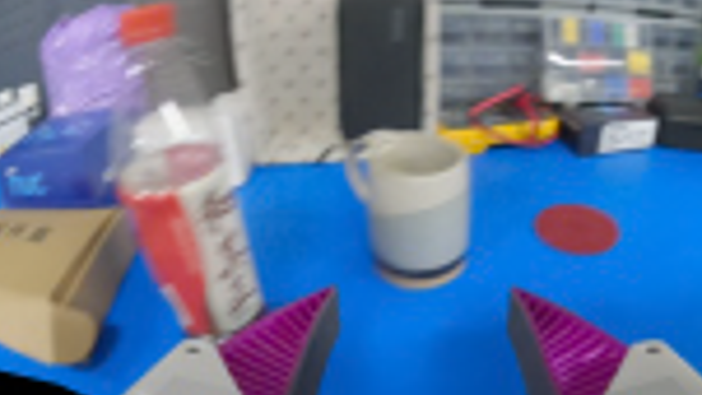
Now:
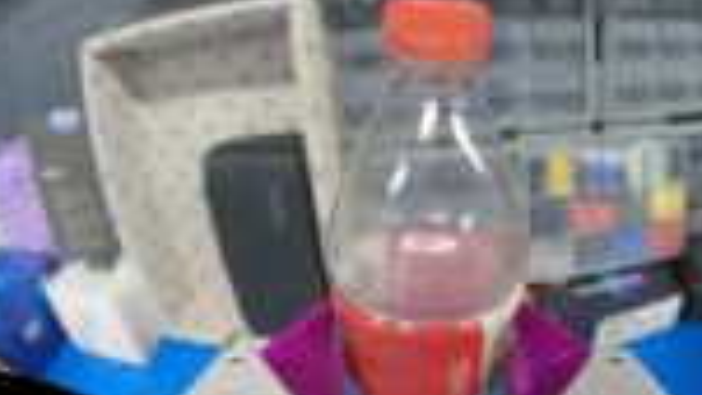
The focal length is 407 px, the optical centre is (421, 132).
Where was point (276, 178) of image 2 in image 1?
[402, 4]
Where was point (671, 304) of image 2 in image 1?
[650, 125]
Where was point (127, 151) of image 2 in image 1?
out of view
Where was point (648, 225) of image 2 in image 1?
[627, 75]
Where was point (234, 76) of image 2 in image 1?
out of view
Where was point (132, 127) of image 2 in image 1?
out of view
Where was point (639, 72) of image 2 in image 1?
out of view
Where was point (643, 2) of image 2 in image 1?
out of view
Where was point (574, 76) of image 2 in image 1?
out of view
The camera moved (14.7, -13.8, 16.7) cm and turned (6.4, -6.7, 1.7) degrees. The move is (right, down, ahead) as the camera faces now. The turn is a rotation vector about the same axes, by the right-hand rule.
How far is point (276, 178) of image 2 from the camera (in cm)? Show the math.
In image 1: (402, 4)
Lens distortion: small
With the camera's turn undone = (402, 4) rotated by (-6.4, 6.7, -1.7) degrees = (447, 52)
Shift in x = 447 - 276 = 171 px
Pixels from centre = 447 - 421 = 26 px
Depth = (focal length × move right - pixels from centre × move ahead) / shift = (407 × 14.7 - 26 × 16.7) / 171 = (5982.9 - 434.2) / 171 = 5548.7 / 171 = 32.4 cm
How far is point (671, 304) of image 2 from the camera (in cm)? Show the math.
In image 1: (650, 125)
Lens distortion: too large to triangulate
Depth ≈ 32.6 cm
